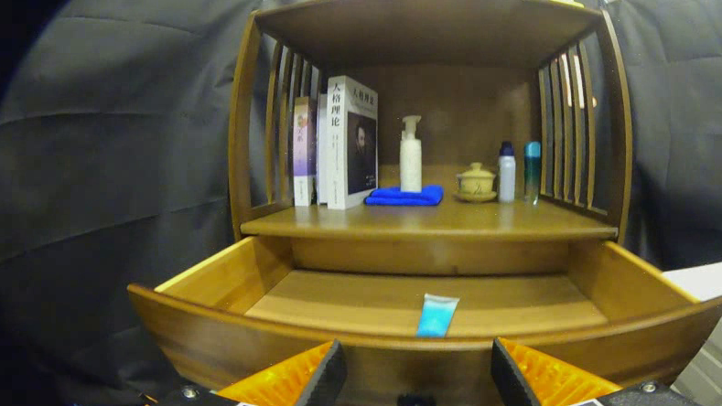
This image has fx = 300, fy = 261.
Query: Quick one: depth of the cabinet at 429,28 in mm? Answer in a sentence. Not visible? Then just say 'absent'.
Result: I'd estimate 437 mm.
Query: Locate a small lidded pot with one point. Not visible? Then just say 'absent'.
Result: 476,181
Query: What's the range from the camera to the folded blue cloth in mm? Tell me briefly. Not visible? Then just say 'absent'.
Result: About 559 mm.
